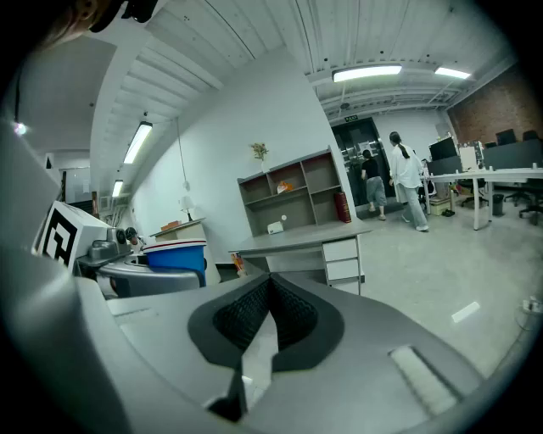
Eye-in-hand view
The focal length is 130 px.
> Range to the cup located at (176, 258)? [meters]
0.10
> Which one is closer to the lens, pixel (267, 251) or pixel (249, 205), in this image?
pixel (267, 251)
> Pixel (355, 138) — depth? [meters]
3.02
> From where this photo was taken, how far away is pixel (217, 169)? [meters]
1.44
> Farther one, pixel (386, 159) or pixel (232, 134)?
pixel (386, 159)
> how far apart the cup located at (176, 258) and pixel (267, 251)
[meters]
0.81
